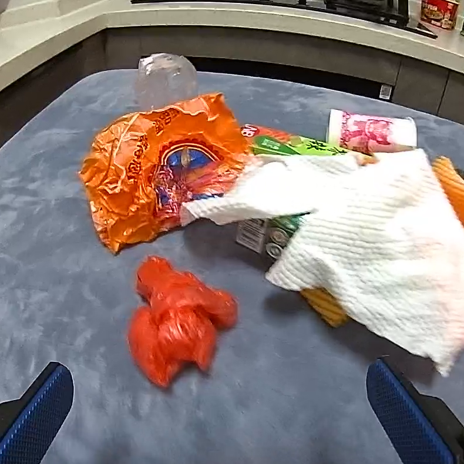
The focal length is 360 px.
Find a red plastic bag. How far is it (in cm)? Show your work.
Position in the image: (171, 330)
Edges: (145, 373), (196, 277)
Apparent size = √((196 - 145)² + (373 - 277)²) = 109 px
True size ≈ 6.0 cm
Depth = focal length · true size / apparent size = 360 · 6.0 / 109 = 19.8 cm
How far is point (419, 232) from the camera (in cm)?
18.5
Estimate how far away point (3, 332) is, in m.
0.215
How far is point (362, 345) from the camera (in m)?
0.217
